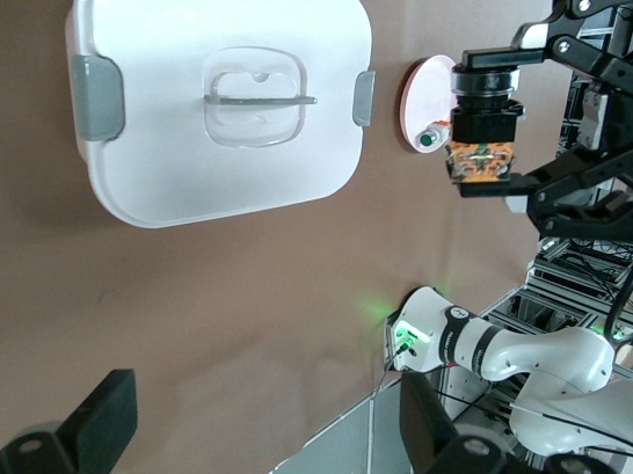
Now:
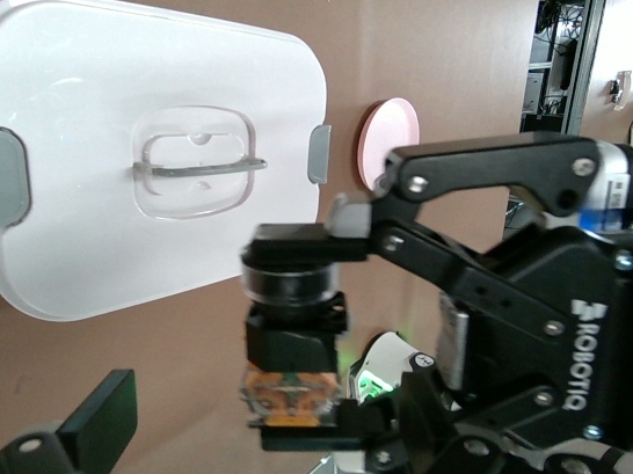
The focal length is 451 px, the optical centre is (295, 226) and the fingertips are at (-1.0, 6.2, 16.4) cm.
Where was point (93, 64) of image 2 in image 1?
[174, 5]
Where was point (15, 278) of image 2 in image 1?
[113, 185]
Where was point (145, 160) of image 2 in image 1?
[213, 93]
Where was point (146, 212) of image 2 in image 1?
[213, 139]
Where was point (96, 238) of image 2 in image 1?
[174, 157]
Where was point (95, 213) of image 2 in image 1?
[174, 136]
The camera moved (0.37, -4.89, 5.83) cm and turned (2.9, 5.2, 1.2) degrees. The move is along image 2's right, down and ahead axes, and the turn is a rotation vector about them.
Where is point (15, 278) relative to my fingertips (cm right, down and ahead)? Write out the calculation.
Match in image 1: (113, 185)
Lens distortion: small
Corrected for the turn = (113, 185) rotated by (-2.9, -5.2, -1.2) degrees = (64, 211)
Parallax in y = 211 − 278 = -67 px
Pixels from centre = 211 − 226 = -15 px
Depth = (focal length × move down − pixels from centre × move ahead) / parallax = (451 × (-4.89) − (-15) × 5.83) / (-67) = (-2205.39 − (-87.45)) / (-67) = -2117.94 / (-67) = 31.6 cm
Right of the camera ≈ -19.9 cm
Down from the camera ≈ 3.7 cm
Offset = (right, down, depth) − fingertips = (-19.9, 3.7, 31.6) − (-1.0, 6.2, 16.4) = (-18.9, -2.5, 15.2) cm
Would closing now pinch that exact spot? no
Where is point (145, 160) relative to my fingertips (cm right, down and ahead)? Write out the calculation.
Match in image 1: (213, 93)
Lens distortion: small
Corrected for the turn = (213, 93) rotated by (-2.9, -5.2, -1.2) degrees = (169, 117)
Parallax in y = 117 − 160 = -43 px
Pixels from centre = 117 − 226 = -109 px
Depth = (focal length × move down − pixels from centre × move ahead) / parallax = (451 × (-4.89) − (-109) × 5.83) / (-43) = (-2205.39 − (-635.47)) / (-43) = -1569.92 / (-43) = 36.5 cm
Right of the camera = (x − centre x) × depth / focal length = (145 − 295) × 36.5 / 451 = -12.1 cm
Down from the camera = (y − centre y) × depth / focal length = (160 − 226) × 36.5 / 451 = -5.3 cm
Offset = (right, down, depth) − fingertips = (-12.1, -5.3, 36.5) − (-1.0, 6.2, 16.4) = (-11.1, -11.5, 20.1) cm
Would closing now pinch that exact spot? no
